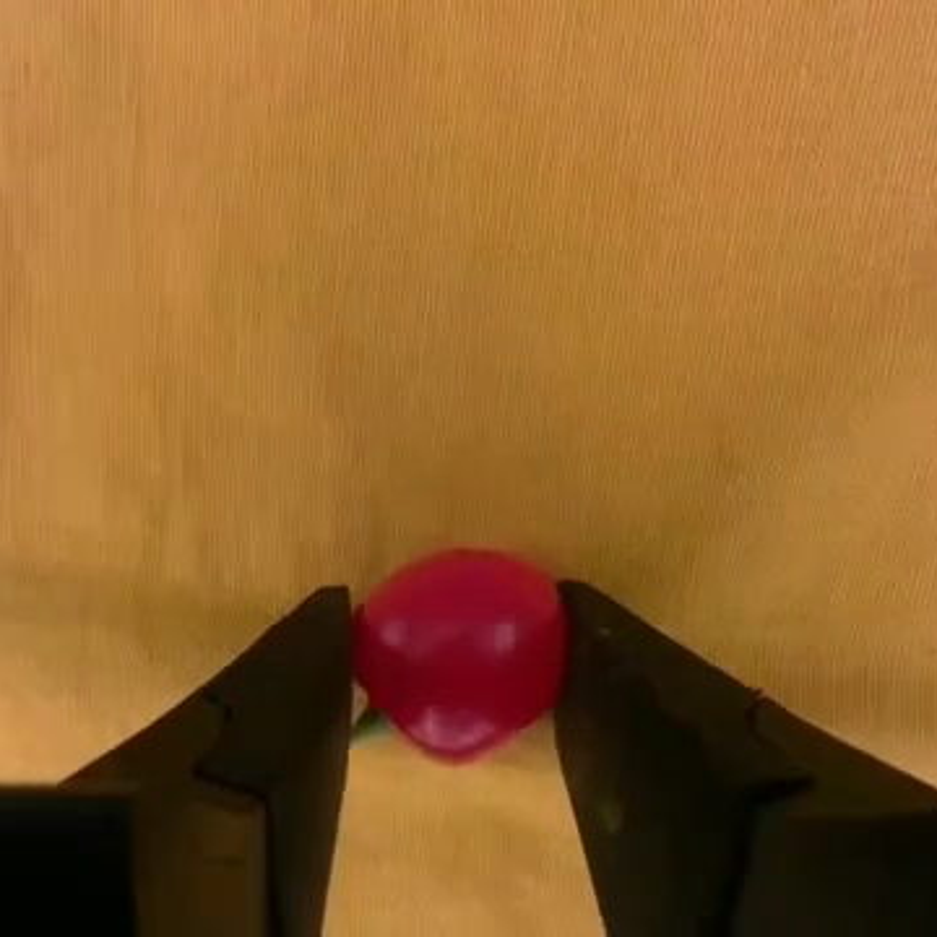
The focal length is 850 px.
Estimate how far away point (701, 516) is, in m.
0.10
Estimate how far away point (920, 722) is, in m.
0.10
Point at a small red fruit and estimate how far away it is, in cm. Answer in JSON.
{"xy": [454, 654], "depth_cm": 9.4}
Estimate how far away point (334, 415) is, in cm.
10.8
